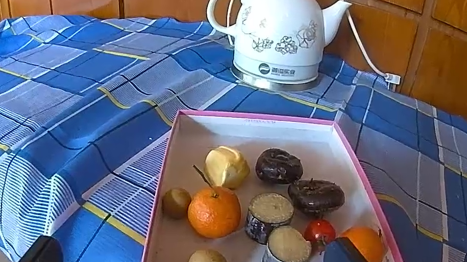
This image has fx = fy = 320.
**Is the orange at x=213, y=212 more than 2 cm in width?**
yes

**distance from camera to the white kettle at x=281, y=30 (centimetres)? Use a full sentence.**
The estimated depth of the white kettle at x=281, y=30 from the camera is 42.2 cm.

